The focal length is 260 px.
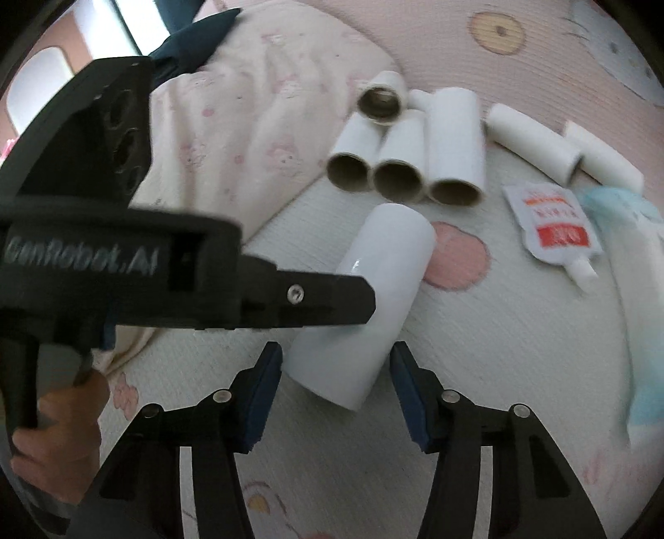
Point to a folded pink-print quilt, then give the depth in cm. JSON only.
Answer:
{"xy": [257, 116], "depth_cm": 22.1}

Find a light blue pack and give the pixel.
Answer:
[639, 290]

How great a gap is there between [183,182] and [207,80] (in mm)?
134

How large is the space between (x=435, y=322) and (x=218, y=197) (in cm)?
21.2

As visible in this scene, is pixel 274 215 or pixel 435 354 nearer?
pixel 435 354

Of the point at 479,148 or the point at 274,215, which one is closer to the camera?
the point at 479,148

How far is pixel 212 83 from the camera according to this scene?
0.20m

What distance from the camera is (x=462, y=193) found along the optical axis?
181 mm

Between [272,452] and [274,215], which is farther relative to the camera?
[274,215]

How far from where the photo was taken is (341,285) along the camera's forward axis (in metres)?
0.09

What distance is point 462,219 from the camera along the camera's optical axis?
17.6 centimetres

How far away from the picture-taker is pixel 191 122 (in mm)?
196

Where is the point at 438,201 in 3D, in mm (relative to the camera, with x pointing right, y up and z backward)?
(86, 62, -187)

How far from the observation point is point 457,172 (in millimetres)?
156

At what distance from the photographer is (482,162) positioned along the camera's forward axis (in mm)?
162

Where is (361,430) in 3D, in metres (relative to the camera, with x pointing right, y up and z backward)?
(0.015, -0.079, -0.116)

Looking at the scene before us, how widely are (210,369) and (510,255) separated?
9.03 inches

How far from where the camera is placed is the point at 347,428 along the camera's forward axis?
4.67 inches

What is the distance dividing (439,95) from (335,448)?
0.29m
